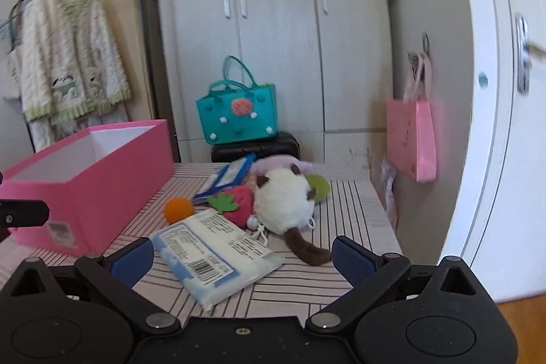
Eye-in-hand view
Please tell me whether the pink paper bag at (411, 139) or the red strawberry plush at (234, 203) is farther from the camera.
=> pink paper bag
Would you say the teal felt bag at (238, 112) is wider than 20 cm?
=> yes
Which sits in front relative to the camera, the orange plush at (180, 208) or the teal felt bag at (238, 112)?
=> orange plush
